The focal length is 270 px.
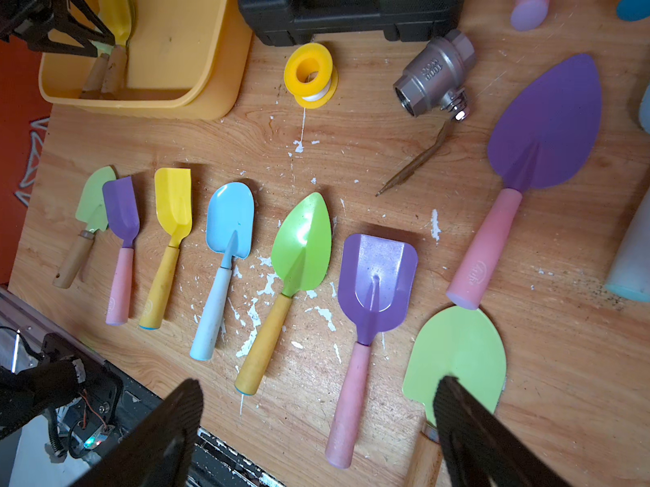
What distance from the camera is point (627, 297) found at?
8.15 inches

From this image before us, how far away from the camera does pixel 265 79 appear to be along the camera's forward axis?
352 mm

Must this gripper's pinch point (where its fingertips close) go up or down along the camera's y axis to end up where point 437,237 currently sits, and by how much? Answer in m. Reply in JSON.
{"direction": "up", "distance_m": 0.055}

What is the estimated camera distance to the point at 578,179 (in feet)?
0.766

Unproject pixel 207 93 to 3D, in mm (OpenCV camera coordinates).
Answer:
(-136, -162, 309)

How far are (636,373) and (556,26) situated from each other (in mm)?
276

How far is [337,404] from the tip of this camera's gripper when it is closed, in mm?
196

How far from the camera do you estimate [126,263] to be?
398 mm

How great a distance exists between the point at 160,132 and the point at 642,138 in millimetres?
549

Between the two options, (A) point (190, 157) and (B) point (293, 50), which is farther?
(A) point (190, 157)

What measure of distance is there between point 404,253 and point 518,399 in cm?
14.7

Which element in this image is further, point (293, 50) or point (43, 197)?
point (43, 197)

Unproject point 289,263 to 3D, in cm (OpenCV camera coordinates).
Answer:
(-4.2, 2.2, 31.6)

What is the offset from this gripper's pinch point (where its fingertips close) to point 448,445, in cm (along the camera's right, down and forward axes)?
(4.2, 1.3, -0.4)

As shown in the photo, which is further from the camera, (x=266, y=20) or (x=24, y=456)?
(x=24, y=456)

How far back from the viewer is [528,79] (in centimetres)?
25.1

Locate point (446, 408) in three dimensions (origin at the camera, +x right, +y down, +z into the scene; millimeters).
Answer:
(40, 51, 93)

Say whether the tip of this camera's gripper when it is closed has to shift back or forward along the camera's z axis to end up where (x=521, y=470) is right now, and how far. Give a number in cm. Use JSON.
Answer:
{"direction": "back", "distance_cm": 3.5}

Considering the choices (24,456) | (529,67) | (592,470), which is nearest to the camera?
(592,470)

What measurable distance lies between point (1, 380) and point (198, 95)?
40.9 cm

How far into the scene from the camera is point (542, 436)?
0.755ft

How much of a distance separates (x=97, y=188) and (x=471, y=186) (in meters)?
0.551

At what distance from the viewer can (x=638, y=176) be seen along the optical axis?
0.724 feet

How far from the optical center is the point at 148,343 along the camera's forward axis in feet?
1.277

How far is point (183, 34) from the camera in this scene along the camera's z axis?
40.5cm

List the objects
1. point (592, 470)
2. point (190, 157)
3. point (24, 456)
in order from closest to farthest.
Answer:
1. point (592, 470)
2. point (190, 157)
3. point (24, 456)

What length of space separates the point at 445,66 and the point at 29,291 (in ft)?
2.457
